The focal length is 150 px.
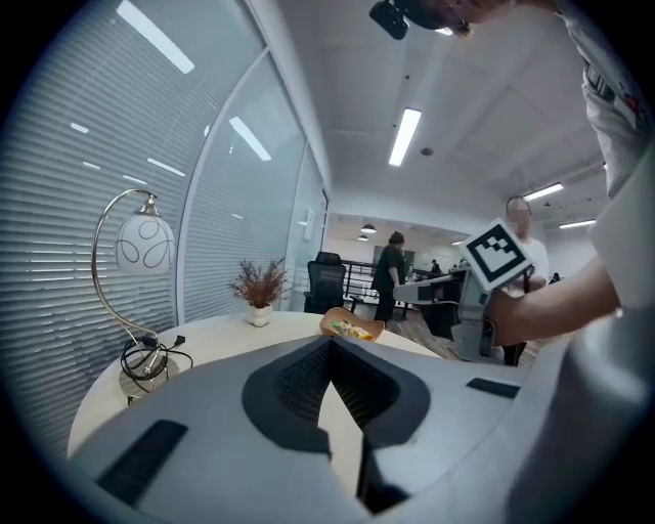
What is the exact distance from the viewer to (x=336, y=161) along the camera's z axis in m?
3.19

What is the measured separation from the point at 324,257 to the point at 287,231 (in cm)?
65.6

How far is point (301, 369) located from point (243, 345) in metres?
0.49

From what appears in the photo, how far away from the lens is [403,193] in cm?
319.2

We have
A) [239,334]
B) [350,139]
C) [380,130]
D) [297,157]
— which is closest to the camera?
[239,334]

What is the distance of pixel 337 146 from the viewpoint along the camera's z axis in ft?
8.82

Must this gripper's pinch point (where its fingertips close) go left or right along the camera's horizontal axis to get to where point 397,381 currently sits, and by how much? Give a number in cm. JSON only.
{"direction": "right", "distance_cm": 2.2}

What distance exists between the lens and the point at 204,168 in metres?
0.50

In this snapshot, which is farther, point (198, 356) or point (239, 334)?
point (239, 334)

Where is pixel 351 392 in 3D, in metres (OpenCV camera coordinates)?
(0.014, 0.083, 0.080)

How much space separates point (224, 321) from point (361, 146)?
3.41 metres

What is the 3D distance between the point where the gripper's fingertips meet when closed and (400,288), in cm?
14.3

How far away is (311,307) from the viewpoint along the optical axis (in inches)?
70.76

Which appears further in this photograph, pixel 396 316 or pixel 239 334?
pixel 396 316

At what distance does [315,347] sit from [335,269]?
1888 millimetres

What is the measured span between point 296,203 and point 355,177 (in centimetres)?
236.0

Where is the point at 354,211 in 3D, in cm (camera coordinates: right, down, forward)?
(60.3, -115.4, 346.3)

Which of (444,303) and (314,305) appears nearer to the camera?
(444,303)

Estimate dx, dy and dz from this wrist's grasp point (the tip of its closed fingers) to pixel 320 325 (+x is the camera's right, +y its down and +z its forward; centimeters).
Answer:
(-3.4, 16.8, 39.1)

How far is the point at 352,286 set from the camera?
378.1cm

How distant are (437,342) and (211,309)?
2932mm

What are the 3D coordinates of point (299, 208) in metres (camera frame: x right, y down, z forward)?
(-0.342, -0.617, 1.734)

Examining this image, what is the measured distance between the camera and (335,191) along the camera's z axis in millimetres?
3470

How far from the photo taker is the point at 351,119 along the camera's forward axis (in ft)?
6.69

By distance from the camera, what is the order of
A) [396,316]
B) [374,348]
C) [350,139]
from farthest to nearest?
[396,316], [350,139], [374,348]

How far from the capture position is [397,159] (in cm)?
226.2

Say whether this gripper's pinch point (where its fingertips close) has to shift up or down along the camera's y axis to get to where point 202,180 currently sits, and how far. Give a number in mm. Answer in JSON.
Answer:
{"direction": "up", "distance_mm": 397}
